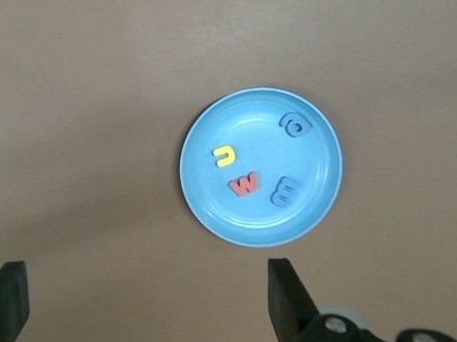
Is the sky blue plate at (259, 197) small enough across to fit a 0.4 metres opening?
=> yes
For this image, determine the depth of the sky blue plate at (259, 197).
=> 52 centimetres
